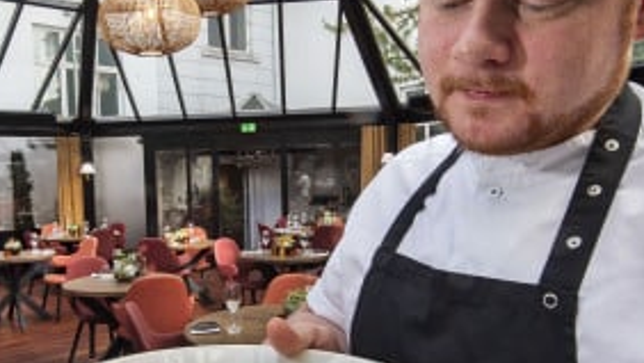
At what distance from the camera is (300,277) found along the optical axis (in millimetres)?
4779

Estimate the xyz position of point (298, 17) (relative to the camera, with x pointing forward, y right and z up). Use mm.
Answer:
(11057, -447, 2647)

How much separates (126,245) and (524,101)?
43.4ft

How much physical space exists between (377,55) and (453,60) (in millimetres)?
10752

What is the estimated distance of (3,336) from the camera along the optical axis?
23.4 feet

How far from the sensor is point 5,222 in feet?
38.5

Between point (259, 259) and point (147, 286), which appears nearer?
point (147, 286)

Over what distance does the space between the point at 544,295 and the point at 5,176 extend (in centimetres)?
1261

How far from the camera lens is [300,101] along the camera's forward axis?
492 inches

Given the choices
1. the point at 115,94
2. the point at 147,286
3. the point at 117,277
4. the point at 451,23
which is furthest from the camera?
the point at 115,94

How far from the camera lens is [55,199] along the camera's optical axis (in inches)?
495

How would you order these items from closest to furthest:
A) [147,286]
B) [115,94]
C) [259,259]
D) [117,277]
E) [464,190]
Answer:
1. [464,190]
2. [147,286]
3. [117,277]
4. [259,259]
5. [115,94]

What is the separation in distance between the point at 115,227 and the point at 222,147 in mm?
2914

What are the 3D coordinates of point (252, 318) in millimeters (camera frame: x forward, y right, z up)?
(4071, -446, -868)

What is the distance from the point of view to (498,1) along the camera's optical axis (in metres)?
0.80

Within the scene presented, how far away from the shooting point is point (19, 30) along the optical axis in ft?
34.2

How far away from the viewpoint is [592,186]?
0.92 m

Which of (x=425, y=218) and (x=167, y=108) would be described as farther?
(x=167, y=108)

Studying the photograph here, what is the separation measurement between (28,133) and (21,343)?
616 cm

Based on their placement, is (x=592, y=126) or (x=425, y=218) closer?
(x=592, y=126)

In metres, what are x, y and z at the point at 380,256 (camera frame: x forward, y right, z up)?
(1.13, 0.09, -0.13)

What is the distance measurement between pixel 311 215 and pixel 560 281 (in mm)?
12023

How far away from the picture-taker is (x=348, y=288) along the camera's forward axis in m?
1.21
